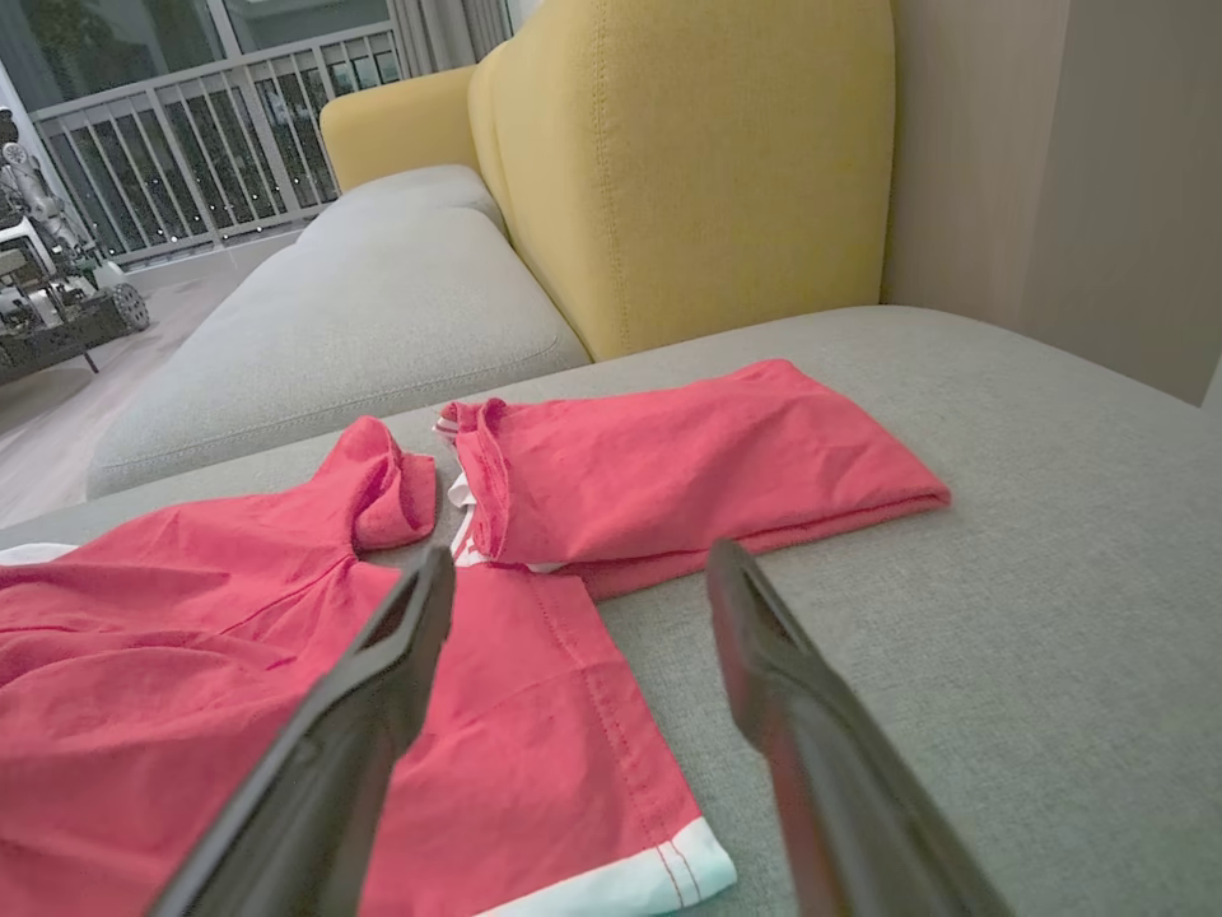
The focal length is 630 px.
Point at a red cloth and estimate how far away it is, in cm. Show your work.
Location: (741, 456)
Edges: (477, 507), (907, 449)
Size in the image = sqrt((907 - 477)^2 + (507 - 449)^2) = 434 px
Actual size: about 19.7 cm
Distance from the camera = focal length * actual size / size in the image = 630 * 19.7 / 434 = 28.6 cm
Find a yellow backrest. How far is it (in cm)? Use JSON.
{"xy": [679, 116], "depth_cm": 54.0}
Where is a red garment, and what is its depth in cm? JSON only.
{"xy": [102, 670], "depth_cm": 22.1}
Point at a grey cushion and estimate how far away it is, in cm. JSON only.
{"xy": [1097, 634], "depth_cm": 21.9}
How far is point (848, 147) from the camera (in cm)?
57.8
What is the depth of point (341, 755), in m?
0.071
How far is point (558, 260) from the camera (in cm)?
78.5
